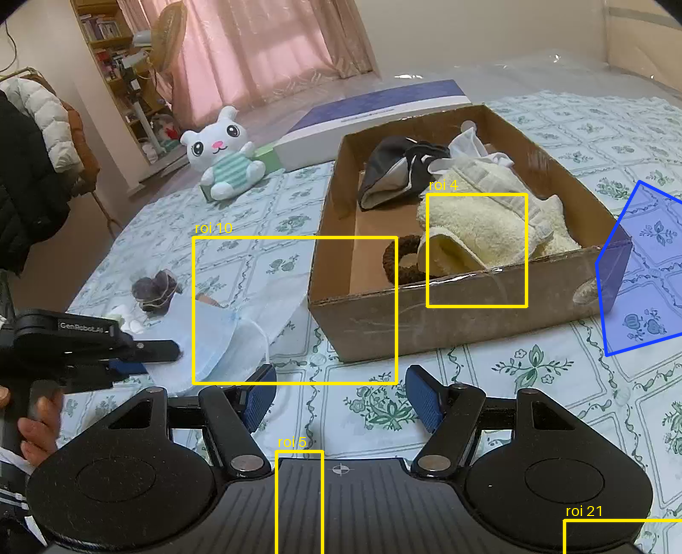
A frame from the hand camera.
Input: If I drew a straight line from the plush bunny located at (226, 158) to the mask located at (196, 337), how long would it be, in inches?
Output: ~15.8 inches.
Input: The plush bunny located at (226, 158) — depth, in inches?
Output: ~20.6 inches.
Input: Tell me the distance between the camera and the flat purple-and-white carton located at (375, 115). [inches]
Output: ~18.4 inches.
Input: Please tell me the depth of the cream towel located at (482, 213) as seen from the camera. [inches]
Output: ~8.1 inches.
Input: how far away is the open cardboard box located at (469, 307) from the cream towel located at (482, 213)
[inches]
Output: ~2.9 inches.
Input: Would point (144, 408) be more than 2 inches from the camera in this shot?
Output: Yep.
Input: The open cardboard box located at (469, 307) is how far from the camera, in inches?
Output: ~7.1 inches.
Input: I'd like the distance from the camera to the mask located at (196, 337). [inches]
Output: ~10.2 inches.
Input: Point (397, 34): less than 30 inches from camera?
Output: Nope.
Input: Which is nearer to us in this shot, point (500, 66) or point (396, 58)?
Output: Point (500, 66).
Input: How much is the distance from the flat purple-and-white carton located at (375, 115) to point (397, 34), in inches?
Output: ~36.1 inches.
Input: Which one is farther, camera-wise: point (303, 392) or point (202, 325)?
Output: Point (202, 325).
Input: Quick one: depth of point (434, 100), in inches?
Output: ~17.7 inches.
